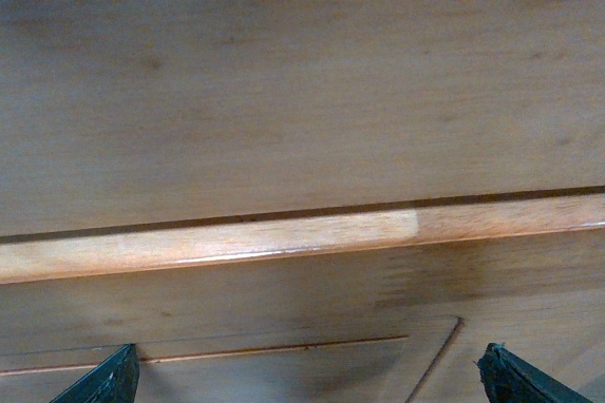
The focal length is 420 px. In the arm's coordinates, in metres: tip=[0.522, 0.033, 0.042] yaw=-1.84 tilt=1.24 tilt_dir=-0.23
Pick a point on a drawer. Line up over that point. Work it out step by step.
Drawer: pixel (278, 370)
Where the gripper would land: (300, 352)
Gap right in the image ≈ -0.007 m
Gap up in the image ≈ 0.002 m
Image right, in the arm's axes = (cos(yaw), sin(yaw)) = (cos(-1.84), sin(-1.84)) = (-0.266, -0.964)
Image up, in the arm's axes = (-sin(yaw), cos(yaw)) = (0.964, -0.266)
Move = gap right × image right + gap up × image up = -0.007 × (-0.266, -0.964) + 0.002 × (0.964, -0.266) = (0.004, 0.006) m
Goal = tip + move = (0.522, 0.033) + (0.004, 0.006) = (0.526, 0.039) m
Distance to move = √(0.004² + 0.006²) = 0.007 m
Lined up before moving (within 0.02 m)? 0.007 < 0.02, so yes
